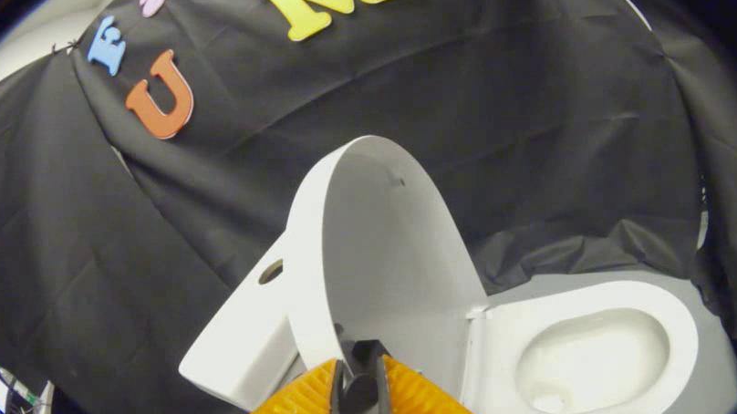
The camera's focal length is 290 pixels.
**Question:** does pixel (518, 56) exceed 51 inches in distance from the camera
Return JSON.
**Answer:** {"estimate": false}

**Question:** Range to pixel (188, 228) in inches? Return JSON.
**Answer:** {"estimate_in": 40.5}

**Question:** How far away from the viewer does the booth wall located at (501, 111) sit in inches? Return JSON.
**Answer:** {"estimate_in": 28.2}

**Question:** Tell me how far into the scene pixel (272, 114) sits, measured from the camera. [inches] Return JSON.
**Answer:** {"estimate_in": 31.5}

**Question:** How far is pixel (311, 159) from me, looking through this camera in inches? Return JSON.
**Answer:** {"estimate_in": 34.1}

